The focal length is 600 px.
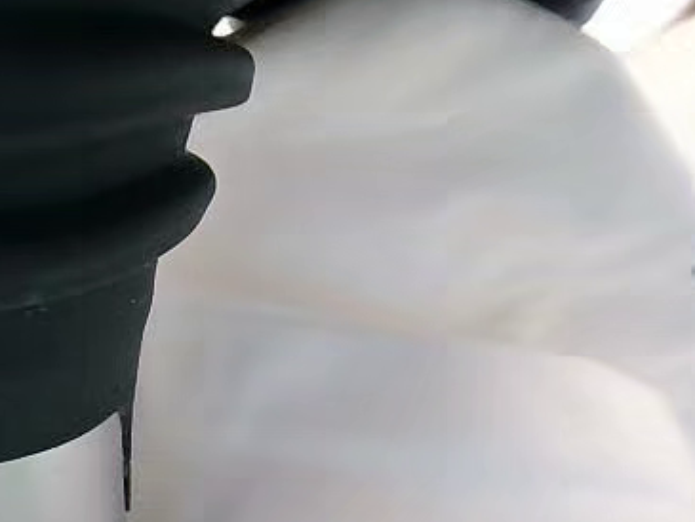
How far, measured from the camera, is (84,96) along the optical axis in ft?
0.23

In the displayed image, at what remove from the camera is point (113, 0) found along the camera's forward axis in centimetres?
7.6

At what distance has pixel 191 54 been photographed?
0.263 ft

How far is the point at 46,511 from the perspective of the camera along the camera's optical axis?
0.252 ft

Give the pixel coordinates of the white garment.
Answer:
(476, 442)

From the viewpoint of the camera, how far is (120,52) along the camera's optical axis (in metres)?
0.07

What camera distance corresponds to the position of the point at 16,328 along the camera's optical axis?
0.249 feet

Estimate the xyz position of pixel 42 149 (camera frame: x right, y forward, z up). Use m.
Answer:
(-0.035, 0.070, 0.013)

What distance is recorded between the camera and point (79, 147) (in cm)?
7.3

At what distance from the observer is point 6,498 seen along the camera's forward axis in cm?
7.3
